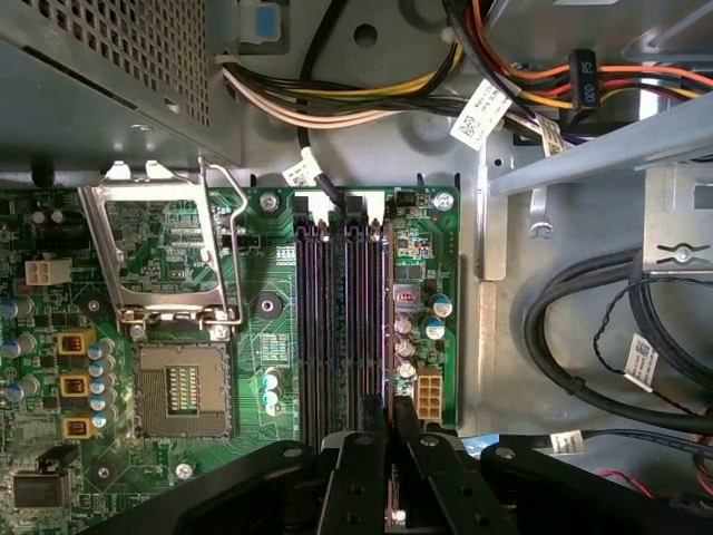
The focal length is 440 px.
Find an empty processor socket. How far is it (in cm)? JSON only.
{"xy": [184, 390], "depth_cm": 18.9}
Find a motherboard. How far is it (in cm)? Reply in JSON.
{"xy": [423, 256], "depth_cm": 18.4}
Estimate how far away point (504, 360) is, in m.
0.203
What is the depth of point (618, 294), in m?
0.196
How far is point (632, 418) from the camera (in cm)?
18.3
